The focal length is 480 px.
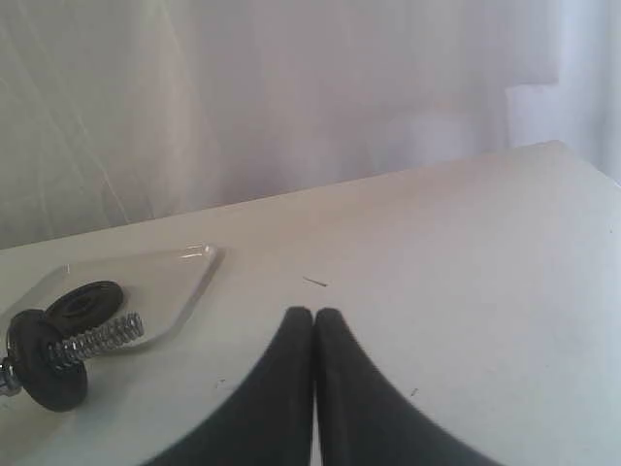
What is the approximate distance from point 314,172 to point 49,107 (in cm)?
43.2

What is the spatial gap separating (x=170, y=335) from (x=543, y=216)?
1.382ft

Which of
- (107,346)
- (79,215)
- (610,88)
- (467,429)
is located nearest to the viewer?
(467,429)

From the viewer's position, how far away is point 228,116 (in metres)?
0.75

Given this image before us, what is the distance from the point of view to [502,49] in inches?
26.21

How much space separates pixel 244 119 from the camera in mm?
748

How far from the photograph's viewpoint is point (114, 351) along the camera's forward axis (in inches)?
18.93

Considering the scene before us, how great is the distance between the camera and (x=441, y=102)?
27.87 inches

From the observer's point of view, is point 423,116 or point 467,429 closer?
point 467,429

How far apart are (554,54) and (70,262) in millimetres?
740

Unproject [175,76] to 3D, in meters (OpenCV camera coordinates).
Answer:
(-0.202, -0.205, 0.725)

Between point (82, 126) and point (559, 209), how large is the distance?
69.9 centimetres

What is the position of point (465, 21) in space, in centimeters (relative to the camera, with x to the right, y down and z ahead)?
(21.2, -25.9, 65.4)

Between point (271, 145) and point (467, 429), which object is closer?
point (467, 429)

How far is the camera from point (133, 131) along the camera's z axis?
77.4 cm

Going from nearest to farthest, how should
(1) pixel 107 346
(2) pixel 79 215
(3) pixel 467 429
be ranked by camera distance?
(3) pixel 467 429
(1) pixel 107 346
(2) pixel 79 215

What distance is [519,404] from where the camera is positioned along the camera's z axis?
0.33m

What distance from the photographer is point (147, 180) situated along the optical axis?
81.7cm

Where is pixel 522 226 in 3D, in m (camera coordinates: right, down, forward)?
(0.234, 0.016, 0.529)

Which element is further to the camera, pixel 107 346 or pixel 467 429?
pixel 107 346

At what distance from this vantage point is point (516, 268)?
465mm

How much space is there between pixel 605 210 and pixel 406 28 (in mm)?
344

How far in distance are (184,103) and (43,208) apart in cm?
34.4
